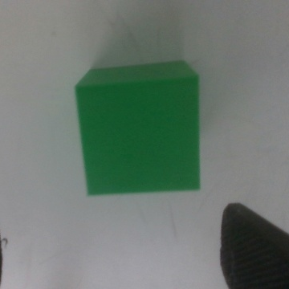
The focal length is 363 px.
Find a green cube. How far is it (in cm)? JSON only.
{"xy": [139, 127], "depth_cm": 14.3}
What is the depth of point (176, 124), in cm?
14.2
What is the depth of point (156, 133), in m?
0.14
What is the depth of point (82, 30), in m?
0.18
